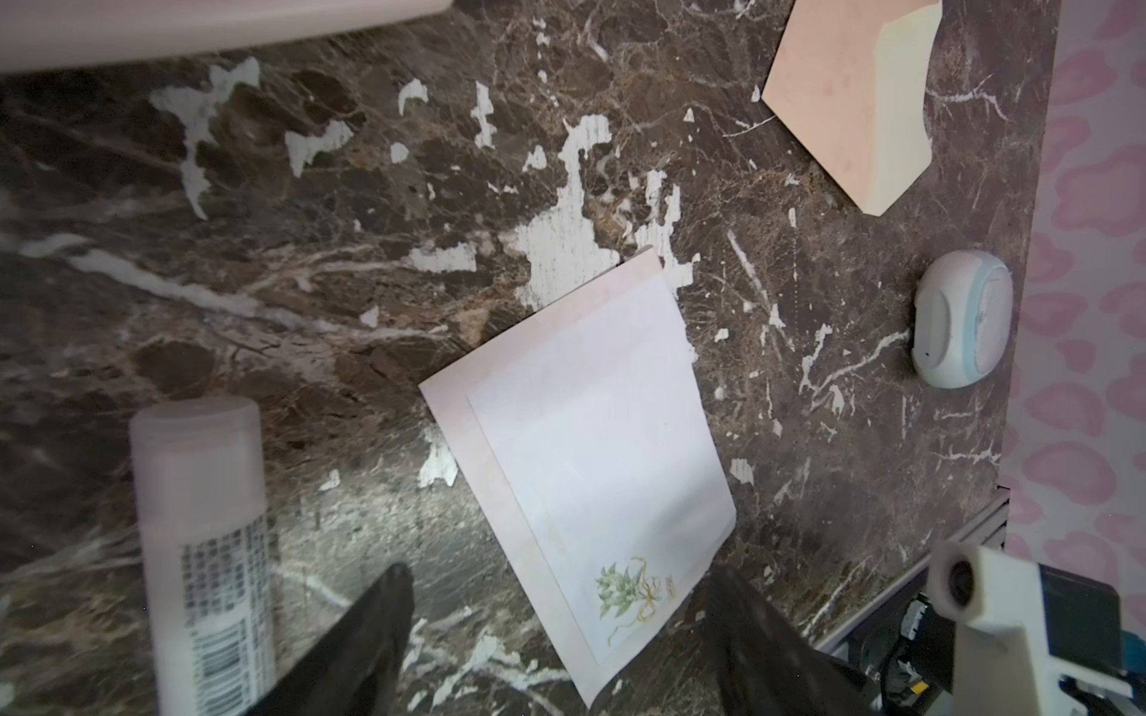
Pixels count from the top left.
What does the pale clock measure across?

7.6 centimetres.

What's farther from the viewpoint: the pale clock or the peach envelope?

The pale clock.

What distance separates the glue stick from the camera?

9.8 centimetres.

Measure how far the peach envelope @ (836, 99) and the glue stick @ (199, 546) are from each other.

34.6 centimetres.

